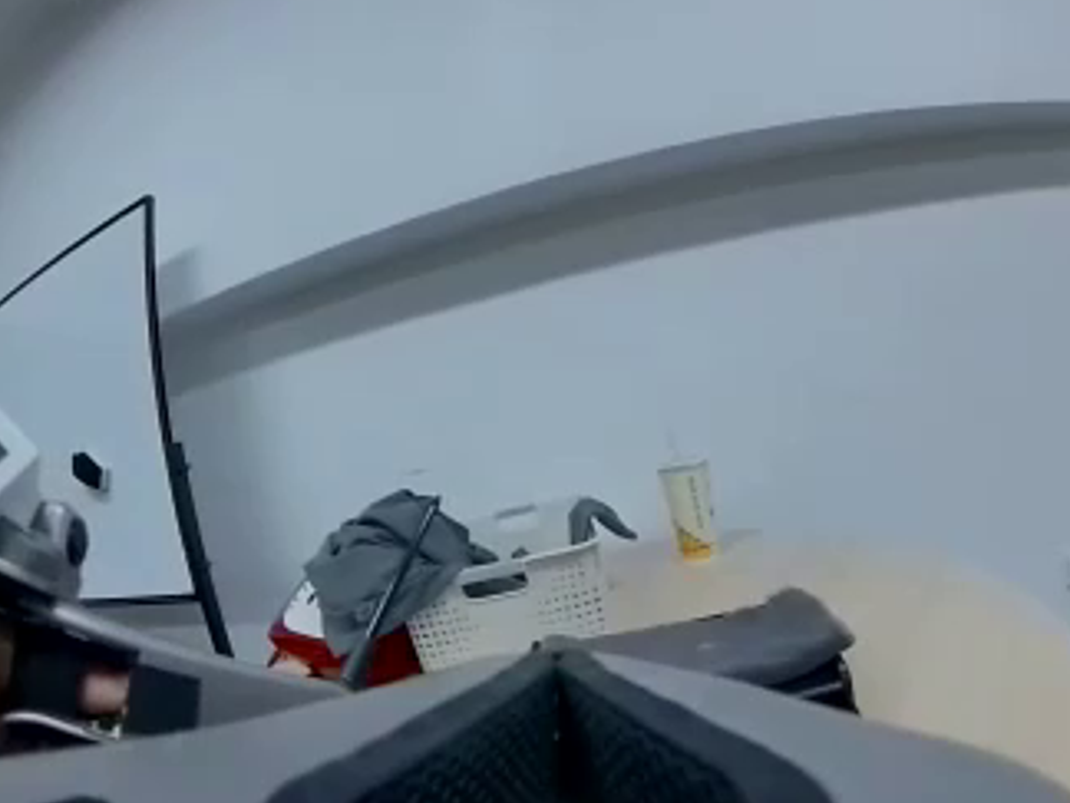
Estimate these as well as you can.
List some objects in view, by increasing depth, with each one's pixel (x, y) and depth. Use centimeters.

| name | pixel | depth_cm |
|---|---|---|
| gray cloth | [355, 563] | 50.9 |
| white plastic basket | [563, 589] | 51.3 |
| yellow cup | [688, 497] | 74.5 |

